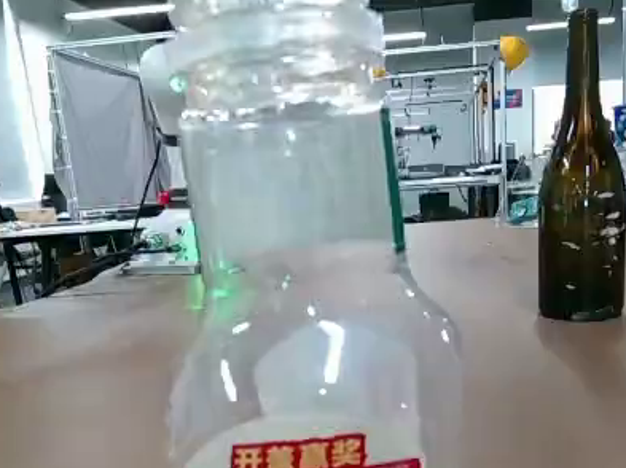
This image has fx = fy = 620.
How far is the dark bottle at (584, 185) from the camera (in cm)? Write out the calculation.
True size ≈ 29.4 cm
Edge pixels: (581, 320), (588, 10)
Size in pixels = sqrt((588 - 581)^2 + (320 - 10)^2) = 310 px
Depth = focal length * true size / size in pixels = 620 * 29.4 / 310 = 58.8 cm
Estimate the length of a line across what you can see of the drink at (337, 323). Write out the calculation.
True size ≈ 4.8 cm
Edge pixels: (203, 325), (448, 322)
Size in pixels = sqrt((448 - 203)^2 + (325 - 322)^2) = 245 px
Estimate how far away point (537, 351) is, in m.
0.539
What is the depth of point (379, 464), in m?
0.106
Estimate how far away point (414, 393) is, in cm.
11.1
